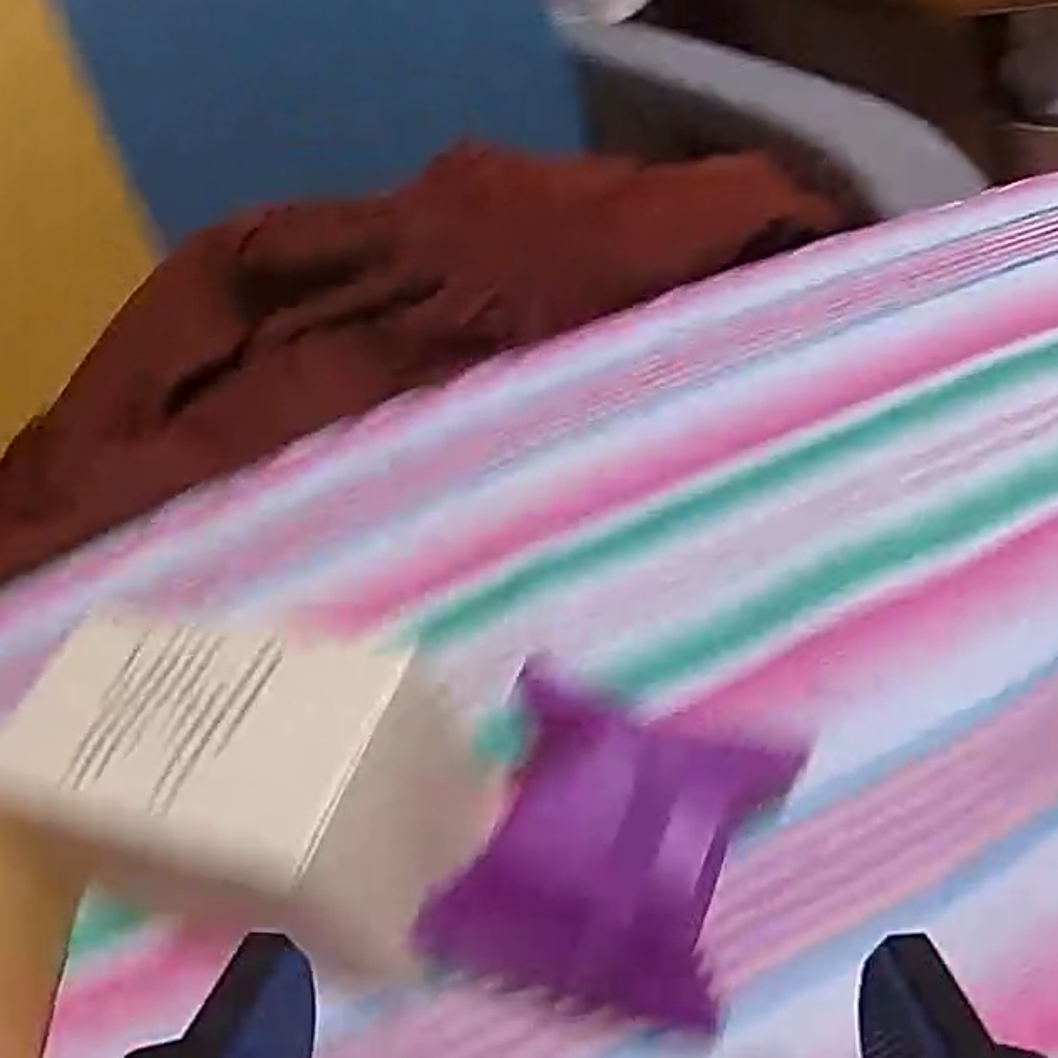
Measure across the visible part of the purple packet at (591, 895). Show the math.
Physical span ≈ 5.2 cm
Opposite edges: (557, 1003), (649, 717)
Span in the image = √((649 - 557)² + (1003 - 717)²) = 300 px
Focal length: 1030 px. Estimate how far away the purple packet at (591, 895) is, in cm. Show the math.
Depth = focal length × physical span / span in the image = 1030 × 5.2 / 300 = 17.9 cm
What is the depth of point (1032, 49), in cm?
71.6
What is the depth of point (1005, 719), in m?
0.200
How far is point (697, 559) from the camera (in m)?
0.255
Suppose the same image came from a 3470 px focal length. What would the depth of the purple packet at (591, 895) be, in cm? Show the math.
Depth = focal length × physical span / span in the image = 3470 × 5.2 / 300 = 60.1 cm
